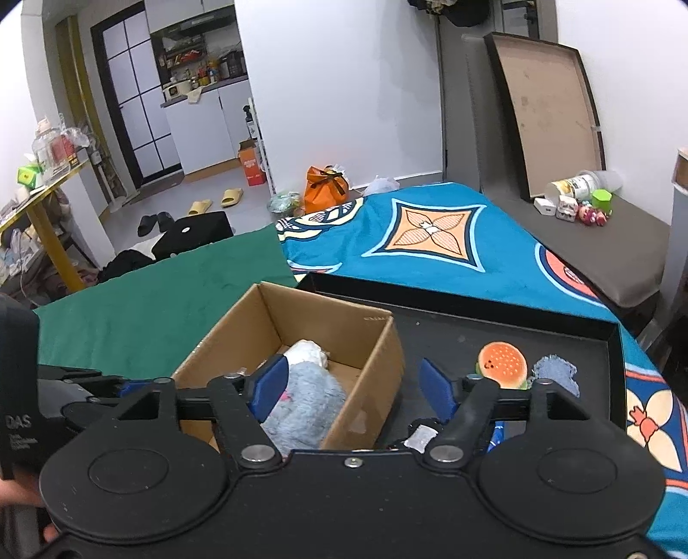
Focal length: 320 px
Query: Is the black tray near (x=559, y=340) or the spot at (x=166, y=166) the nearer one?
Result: the black tray near (x=559, y=340)
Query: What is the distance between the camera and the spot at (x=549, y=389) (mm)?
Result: roughly 78 mm
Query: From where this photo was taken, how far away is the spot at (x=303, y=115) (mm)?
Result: roughly 1300 mm
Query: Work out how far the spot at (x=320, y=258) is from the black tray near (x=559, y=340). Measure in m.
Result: roughly 0.371 m
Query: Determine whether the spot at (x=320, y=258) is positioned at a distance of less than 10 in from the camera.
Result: no
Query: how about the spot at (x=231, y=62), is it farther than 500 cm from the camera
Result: no
